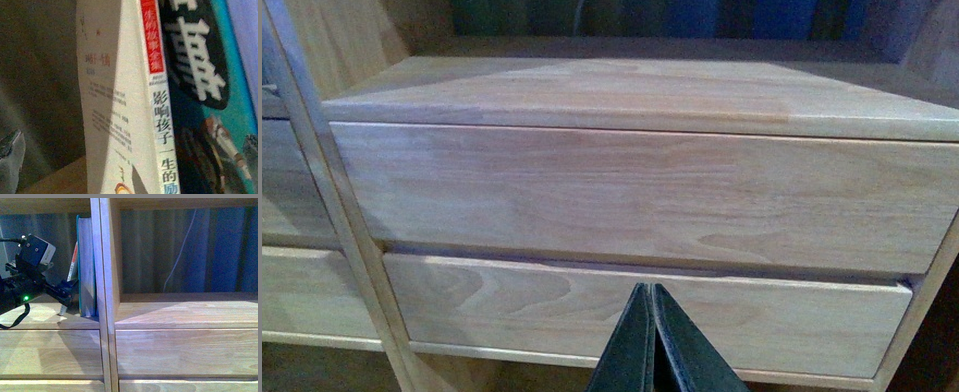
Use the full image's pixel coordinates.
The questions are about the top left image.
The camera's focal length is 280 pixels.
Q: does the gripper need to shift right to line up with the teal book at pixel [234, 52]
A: Yes
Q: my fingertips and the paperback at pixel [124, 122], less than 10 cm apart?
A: Yes
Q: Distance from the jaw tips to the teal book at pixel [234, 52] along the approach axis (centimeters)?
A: Approximately 1.1 cm.
